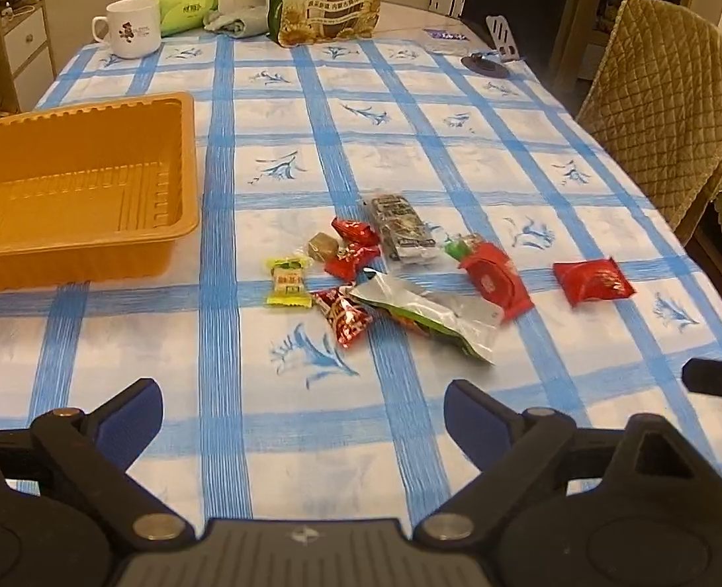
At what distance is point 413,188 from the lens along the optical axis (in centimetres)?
48.5

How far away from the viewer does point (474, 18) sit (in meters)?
1.11

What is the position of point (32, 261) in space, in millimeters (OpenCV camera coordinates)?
(-233, -20, 297)

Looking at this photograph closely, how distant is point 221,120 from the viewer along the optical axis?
52.9cm

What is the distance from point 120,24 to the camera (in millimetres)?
588

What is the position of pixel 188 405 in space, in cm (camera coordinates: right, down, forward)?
(-10.7, 7.2, 29.4)

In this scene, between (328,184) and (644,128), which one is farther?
(644,128)

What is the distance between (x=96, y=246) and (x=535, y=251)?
37.2 cm

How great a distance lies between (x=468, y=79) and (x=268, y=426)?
0.63 m

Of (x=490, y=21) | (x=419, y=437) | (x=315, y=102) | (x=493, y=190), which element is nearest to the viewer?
(x=419, y=437)

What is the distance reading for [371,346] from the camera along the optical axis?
1.139 ft

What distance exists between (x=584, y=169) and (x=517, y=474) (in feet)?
1.96

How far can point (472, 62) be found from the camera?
0.77 m

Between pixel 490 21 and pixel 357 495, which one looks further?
pixel 490 21

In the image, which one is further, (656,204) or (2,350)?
(656,204)

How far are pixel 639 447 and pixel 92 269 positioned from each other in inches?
13.91

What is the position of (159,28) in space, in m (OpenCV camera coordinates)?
(-0.302, -0.409, 0.635)

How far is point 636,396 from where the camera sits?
34.8 centimetres

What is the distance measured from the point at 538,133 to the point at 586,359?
0.37 metres

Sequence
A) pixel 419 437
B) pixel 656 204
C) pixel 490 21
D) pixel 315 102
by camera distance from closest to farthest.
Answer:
1. pixel 419 437
2. pixel 315 102
3. pixel 490 21
4. pixel 656 204

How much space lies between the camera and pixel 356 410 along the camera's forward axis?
31.1 cm

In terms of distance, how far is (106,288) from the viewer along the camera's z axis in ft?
1.13

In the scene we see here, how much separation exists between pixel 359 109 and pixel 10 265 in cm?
44.0
